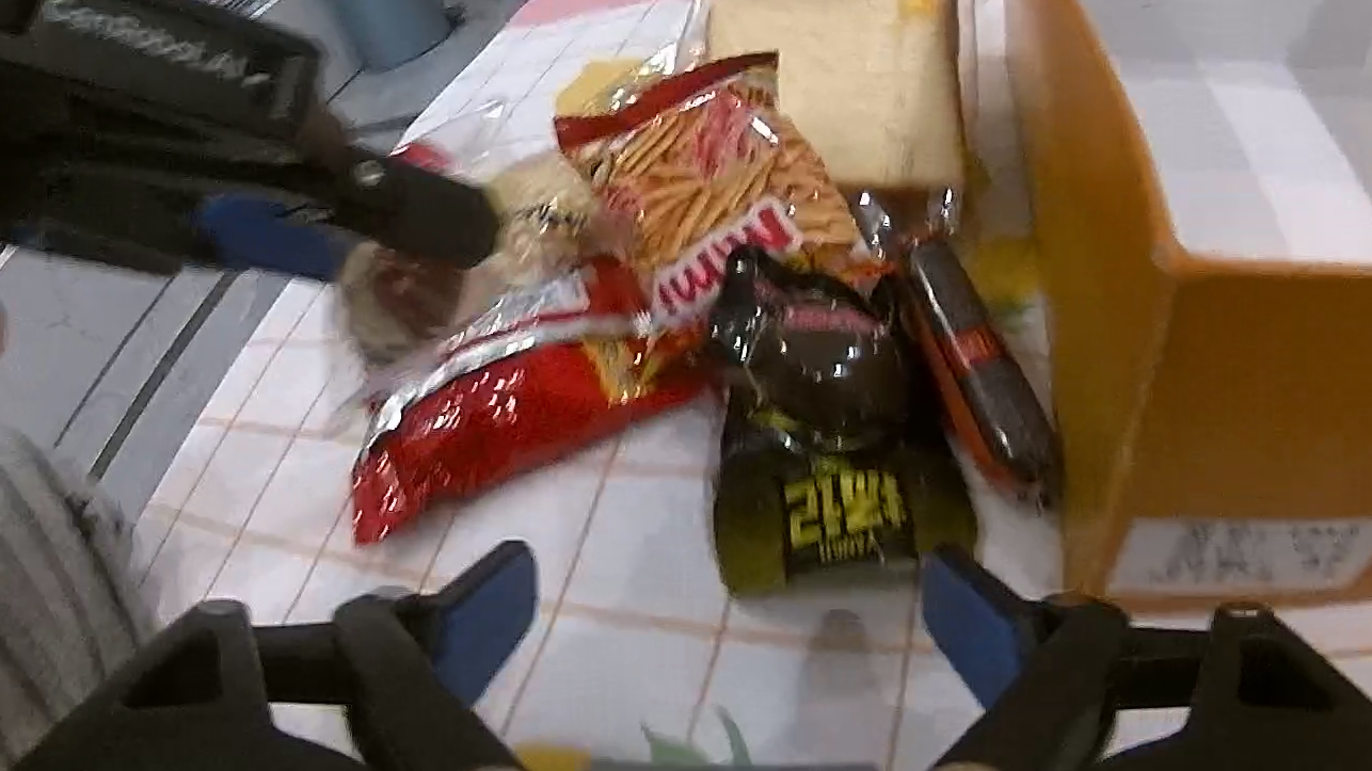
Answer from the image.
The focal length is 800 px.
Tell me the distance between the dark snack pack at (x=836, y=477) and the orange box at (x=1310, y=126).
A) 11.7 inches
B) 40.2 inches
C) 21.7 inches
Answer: A)
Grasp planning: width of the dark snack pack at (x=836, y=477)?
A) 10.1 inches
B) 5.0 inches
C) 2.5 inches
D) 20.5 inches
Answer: C)
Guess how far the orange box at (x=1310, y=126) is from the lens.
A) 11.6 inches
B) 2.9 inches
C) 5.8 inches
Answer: A)
